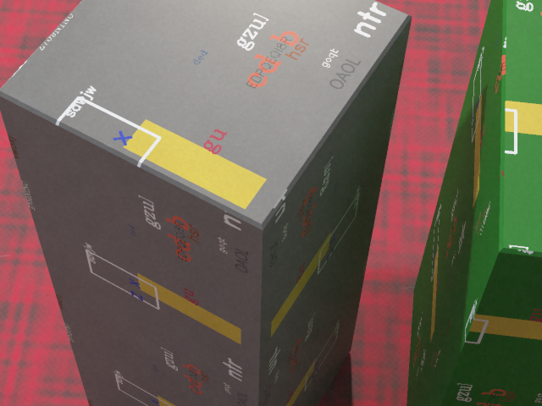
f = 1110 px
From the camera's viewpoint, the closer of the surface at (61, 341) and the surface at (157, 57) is the surface at (157, 57).
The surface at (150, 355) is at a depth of 33.2cm.
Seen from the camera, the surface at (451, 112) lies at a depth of 49.2cm.
